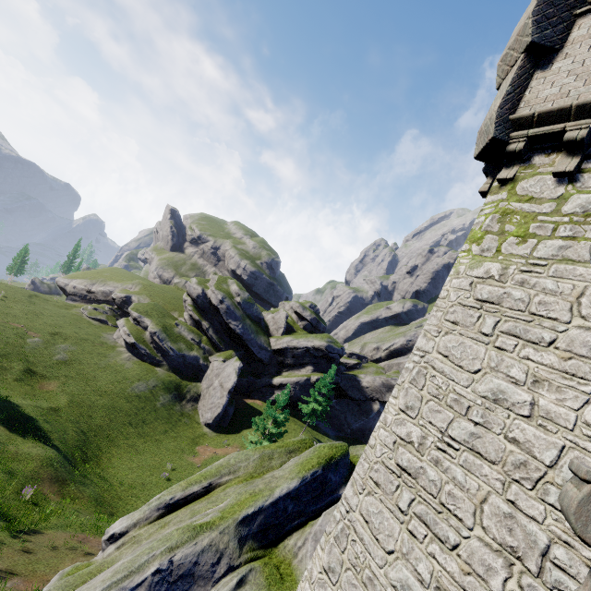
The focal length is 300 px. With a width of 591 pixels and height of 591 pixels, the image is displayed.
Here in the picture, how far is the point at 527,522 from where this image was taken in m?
4.25

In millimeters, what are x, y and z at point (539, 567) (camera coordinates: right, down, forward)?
(3309, 3685, 4004)

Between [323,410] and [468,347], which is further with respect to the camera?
[323,410]

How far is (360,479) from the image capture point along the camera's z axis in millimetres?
6305

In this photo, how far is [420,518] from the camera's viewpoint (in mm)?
5207

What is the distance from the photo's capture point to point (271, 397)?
45719 millimetres

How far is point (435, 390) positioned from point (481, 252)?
3018 millimetres

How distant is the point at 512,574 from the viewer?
4156 millimetres

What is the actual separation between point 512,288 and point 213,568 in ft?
30.8

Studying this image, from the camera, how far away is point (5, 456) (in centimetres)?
1900

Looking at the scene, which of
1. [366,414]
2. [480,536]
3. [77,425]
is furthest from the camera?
[366,414]

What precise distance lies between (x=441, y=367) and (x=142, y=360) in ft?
143

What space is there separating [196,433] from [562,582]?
38251mm

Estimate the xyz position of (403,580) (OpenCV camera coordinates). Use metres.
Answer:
(1.84, 4.87, 5.05)

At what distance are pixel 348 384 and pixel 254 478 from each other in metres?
41.9

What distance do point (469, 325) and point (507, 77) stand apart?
20.1 ft

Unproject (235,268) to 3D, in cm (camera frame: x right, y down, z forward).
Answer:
(-1461, -658, 7138)

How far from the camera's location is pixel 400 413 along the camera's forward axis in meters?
6.17

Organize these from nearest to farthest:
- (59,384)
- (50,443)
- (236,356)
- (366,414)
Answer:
(50,443), (59,384), (236,356), (366,414)

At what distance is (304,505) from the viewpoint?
8805 millimetres

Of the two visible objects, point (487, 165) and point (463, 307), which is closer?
point (463, 307)

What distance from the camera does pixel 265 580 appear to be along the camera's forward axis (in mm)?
7223

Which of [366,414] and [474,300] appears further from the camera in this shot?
[366,414]
